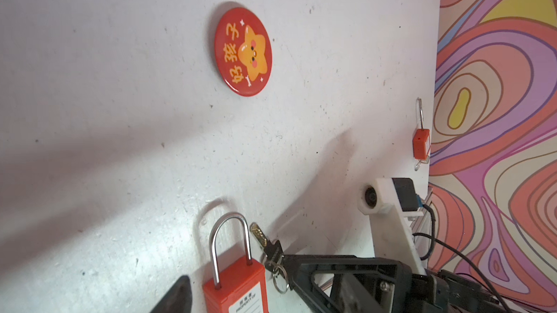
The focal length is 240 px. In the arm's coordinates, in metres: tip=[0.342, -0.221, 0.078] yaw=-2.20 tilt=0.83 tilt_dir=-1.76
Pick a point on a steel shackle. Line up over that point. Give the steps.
Steel shackle: pixel (229, 215)
Where the gripper would land: (183, 235)
Gap right in the picture ≈ 0.026 m
Gap up in the picture ≈ 0.007 m
Picture right, in the arm's axes = (cos(yaw), sin(yaw)) = (cos(-2.20), sin(-2.20)) = (-0.589, -0.808)
Picture up, in the arm's axes = (-sin(yaw), cos(yaw)) = (0.808, -0.589)
Move = gap right × picture right + gap up × picture up = 0.026 × (-0.589, -0.808) + 0.007 × (0.808, -0.589) = (-0.010, -0.025) m
Target = tip + move = (0.342, -0.221) + (-0.010, -0.025) = (0.332, -0.246) m
Distance to move = √((-0.010)² + (-0.025)²) = 0.027 m
Lined up before moving (within 0.02 m)? 0.027 ≥ 0.02, so no
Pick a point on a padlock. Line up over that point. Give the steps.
Padlock: pixel (237, 304)
Where the gripper would land: (183, 235)
Gap right in the picture ≈ 0.024 m
Gap up in the picture ≈ -0.046 m
Picture right, in the arm's axes = (cos(yaw), sin(yaw)) = (cos(-2.20), sin(-2.20)) = (-0.589, -0.808)
Picture up, in the arm's axes = (-sin(yaw), cos(yaw)) = (0.808, -0.589)
Move = gap right × picture right + gap up × picture up = 0.024 × (-0.589, -0.808) + (-0.046) × (0.808, -0.589) = (-0.051, 0.008) m
Target = tip + move = (0.342, -0.221) + (-0.051, 0.008) = (0.291, -0.213) m
Distance to move = √((-0.051)² + 0.008²) = 0.052 m
Lined up before moving (within 0.02 m)? 0.052 ≥ 0.02, so no
